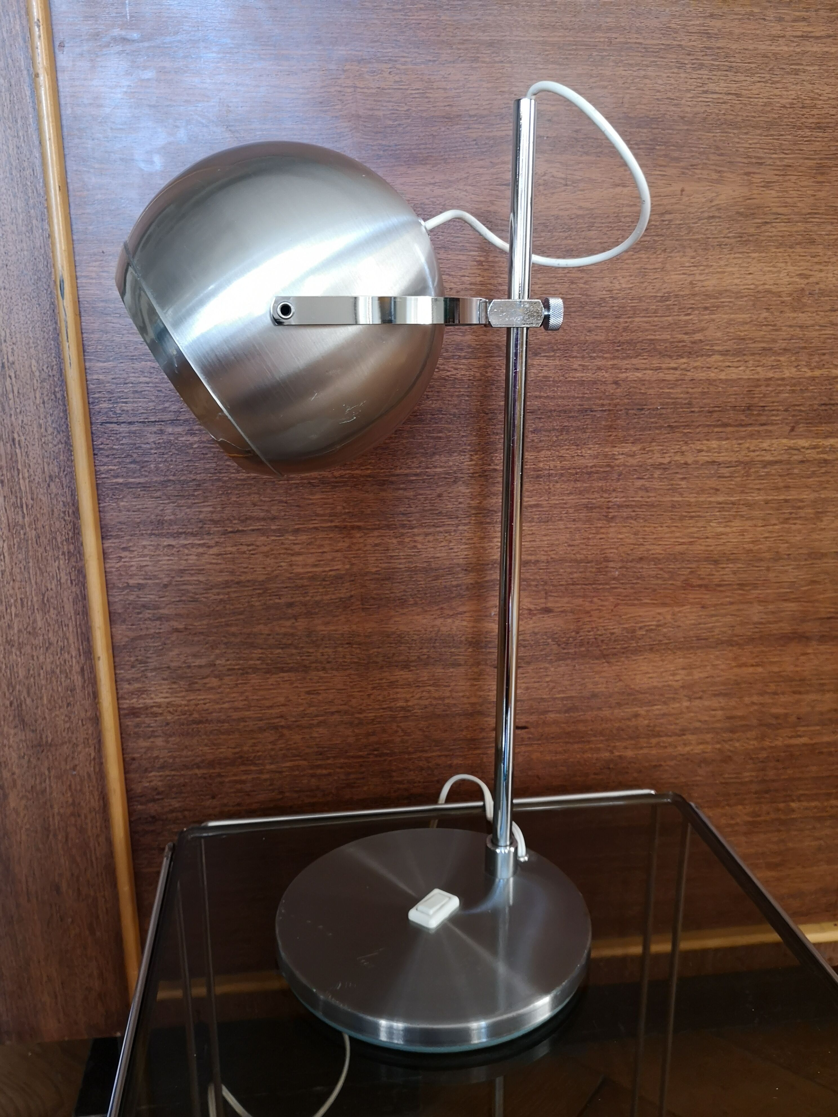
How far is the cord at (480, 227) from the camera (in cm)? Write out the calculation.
Edges: (547, 81), (428, 230)
Real size ≈ 10.9 cm
Apparent size = √((547 - 428)² + (230 - 81)²) = 191 px
Focal length ≈ 870 px
Distance = focal length × real size / apparent size = 870 × 10.9 / 191 = 49.6 cm
